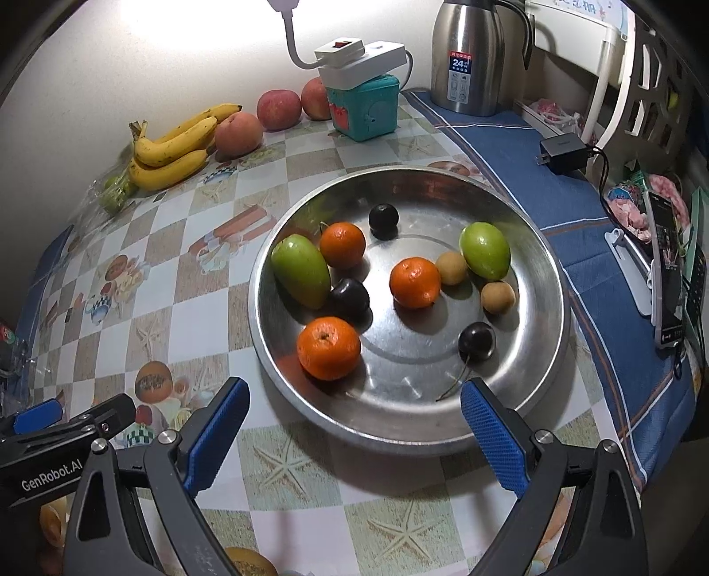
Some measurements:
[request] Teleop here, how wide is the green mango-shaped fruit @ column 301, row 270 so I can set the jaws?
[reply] Somewhere near 3.5 cm.
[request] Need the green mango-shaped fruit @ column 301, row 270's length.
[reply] 5.3 cm end to end.
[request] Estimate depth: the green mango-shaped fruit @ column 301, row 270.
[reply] That's 18.4 cm.
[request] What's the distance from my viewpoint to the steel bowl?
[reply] It's about 16.9 cm away.
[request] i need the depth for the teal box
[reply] Around 27.4 cm.
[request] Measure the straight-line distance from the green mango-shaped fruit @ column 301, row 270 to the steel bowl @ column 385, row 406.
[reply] Looks like 10.8 cm.
